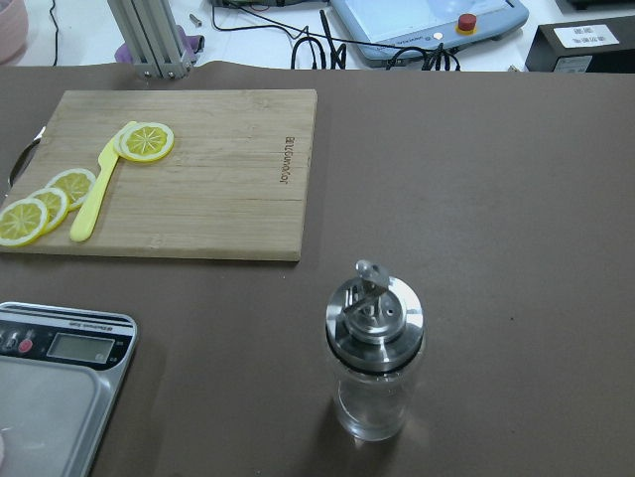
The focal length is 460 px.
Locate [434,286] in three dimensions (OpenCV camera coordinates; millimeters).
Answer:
(107, 46, 427)

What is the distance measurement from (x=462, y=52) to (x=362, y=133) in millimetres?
350

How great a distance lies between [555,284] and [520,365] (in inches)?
3.48

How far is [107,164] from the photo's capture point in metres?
0.509

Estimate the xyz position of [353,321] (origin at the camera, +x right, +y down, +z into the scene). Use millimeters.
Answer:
(18, 43, 232)

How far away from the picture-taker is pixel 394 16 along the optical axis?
80.0 centimetres

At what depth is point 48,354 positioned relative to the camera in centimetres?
39.1

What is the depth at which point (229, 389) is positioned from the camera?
1.267ft

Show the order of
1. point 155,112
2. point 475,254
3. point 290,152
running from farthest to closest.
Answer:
point 155,112, point 290,152, point 475,254

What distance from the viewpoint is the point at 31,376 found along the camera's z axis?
0.365m

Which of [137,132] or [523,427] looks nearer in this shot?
[523,427]

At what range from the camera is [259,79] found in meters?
0.600

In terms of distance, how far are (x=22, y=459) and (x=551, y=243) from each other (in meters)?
0.480

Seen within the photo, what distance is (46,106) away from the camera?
60.5cm

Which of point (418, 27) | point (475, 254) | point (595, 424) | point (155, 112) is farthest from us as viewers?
point (418, 27)

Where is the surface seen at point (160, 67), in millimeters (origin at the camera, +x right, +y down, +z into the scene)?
(-208, -223, 603)

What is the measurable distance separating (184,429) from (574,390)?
317 mm

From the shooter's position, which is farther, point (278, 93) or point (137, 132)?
point (278, 93)

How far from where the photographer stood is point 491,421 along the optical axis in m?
0.360

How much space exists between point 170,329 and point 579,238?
40.0cm

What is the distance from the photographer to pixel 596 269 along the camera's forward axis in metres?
0.426

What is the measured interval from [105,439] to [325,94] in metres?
0.444

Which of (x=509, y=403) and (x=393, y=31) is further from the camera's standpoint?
(x=393, y=31)
